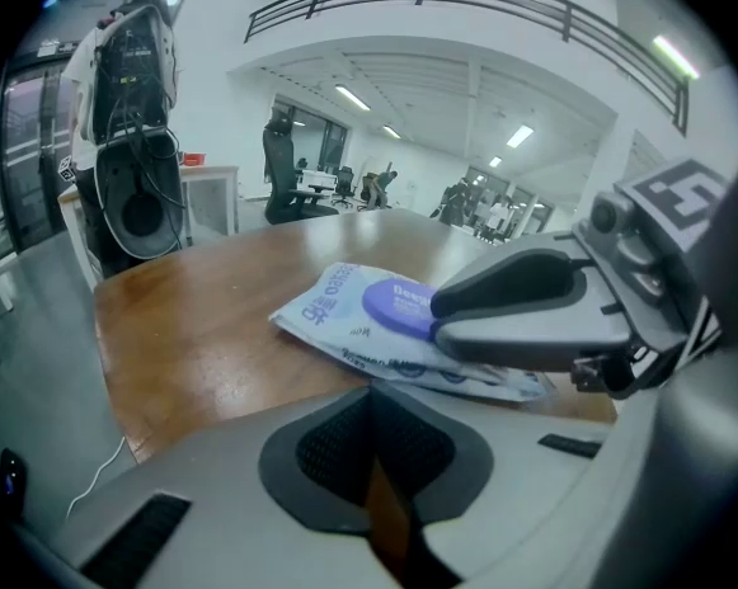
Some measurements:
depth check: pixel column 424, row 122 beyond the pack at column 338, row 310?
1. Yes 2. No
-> 1. Yes
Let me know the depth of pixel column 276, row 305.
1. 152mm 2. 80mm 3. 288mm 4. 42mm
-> 1. 152mm
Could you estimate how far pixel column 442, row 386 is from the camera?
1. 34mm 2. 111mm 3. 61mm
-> 2. 111mm
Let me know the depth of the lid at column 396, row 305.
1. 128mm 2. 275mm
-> 1. 128mm
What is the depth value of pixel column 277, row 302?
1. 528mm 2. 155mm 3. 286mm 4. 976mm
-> 2. 155mm
